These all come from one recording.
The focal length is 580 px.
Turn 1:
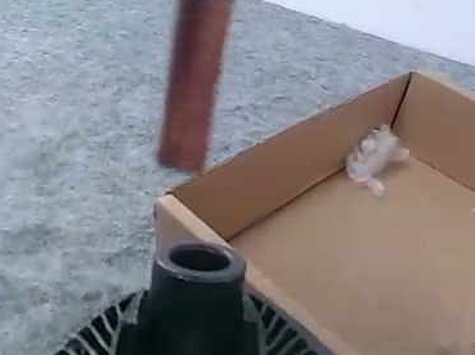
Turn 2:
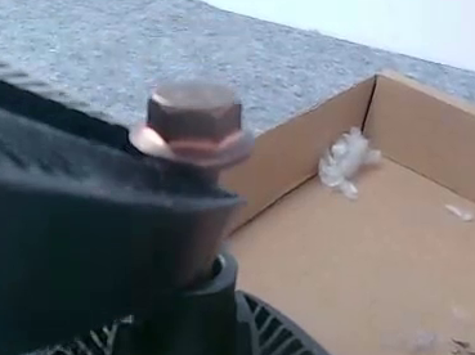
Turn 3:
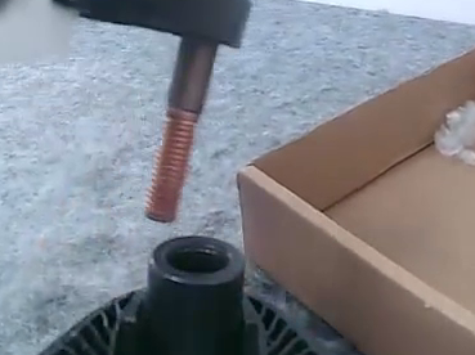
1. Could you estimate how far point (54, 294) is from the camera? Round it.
Estimated at 20 cm.
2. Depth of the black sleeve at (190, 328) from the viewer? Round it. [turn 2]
It's about 10 cm away.
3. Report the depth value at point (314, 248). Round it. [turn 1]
About 22 cm from the camera.
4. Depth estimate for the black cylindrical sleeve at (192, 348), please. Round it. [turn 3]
Around 11 cm.
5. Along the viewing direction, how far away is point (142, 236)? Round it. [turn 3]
That's 22 cm.
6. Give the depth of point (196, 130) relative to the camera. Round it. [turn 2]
I'd say 8 cm.
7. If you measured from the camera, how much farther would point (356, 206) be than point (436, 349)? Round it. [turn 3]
Point (356, 206) is 9 cm farther back.
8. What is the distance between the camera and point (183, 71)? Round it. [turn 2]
Close to 37 cm.
